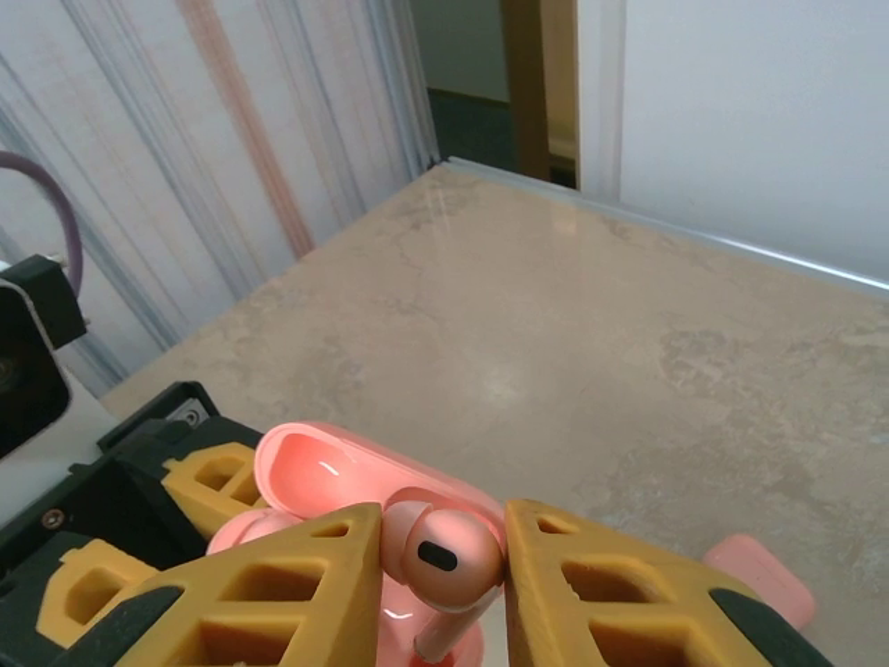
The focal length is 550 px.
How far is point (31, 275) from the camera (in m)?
0.132
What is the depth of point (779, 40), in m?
0.523
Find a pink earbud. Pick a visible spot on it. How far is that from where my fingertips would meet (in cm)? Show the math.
Where the fingertips would meet: at (445, 527), depth ≈ 9.4 cm
Pink earbud: at (439, 552), depth ≈ 8.5 cm
Forward = object depth - fingertip depth = 8.5 - 9.4 = -0.9 cm
Right of the fingertips ≈ -0.1 cm
Down from the fingertips ≈ 0.1 cm
Total distance = √(forward² + right² + down²) = √((-0.9)² + (-0.1)² + 0.1²) = 0.9 cm
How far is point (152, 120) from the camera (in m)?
0.602
